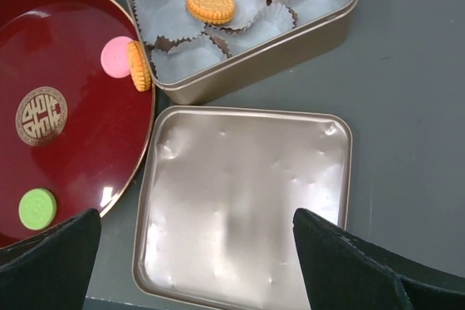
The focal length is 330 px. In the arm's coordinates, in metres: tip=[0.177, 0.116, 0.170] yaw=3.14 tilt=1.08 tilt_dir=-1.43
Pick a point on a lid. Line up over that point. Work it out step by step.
Lid: at (246, 178)
Spot straight below the gripper: (243, 225)
Gap right in the picture ≈ 0.004 m
Gap up in the picture ≈ 0.044 m
Picture right, in the arm's axes = (cos(yaw), sin(yaw)) = (cos(3.14), sin(3.14)) = (-1.000, 0.002)
Picture up, in the arm's axes = (-sin(yaw), cos(yaw)) = (-0.002, -1.000)
Move = gap right × picture right + gap up × picture up = 0.004 × (-1.000, 0.002) + 0.044 × (-0.002, -1.000) = (-0.004, -0.044) m
New position = tip + move = (0.177, 0.116) + (-0.004, -0.044) = (0.173, 0.072) m
Distance to move = √((-0.004)² + (-0.044)²) = 0.044 m
Lined up already (within 0.02 m)? 0.044 ≥ 0.02, so no
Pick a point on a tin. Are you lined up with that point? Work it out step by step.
Tin: at (271, 51)
Spot straight below the gripper: (243, 225)
Gap right in the picture ≈ 0.033 m
Gap up in the picture ≈ 0.147 m
Picture right, in the arm's axes = (cos(yaw), sin(yaw)) = (cos(3.14), sin(3.14)) = (-1.000, 0.002)
Picture up, in the arm's axes = (-sin(yaw), cos(yaw)) = (-0.002, -1.000)
Move = gap right × picture right + gap up × picture up = 0.033 × (-1.000, 0.002) + 0.147 × (-0.002, -1.000) = (-0.033, -0.147) m
New position = tip + move = (0.177, 0.116) + (-0.033, -0.147) = (0.144, -0.031) m
Distance to move = √((-0.033)² + (-0.147)²) = 0.151 m
Lined up (within 0.02 m)? 0.151 ≥ 0.02, so no
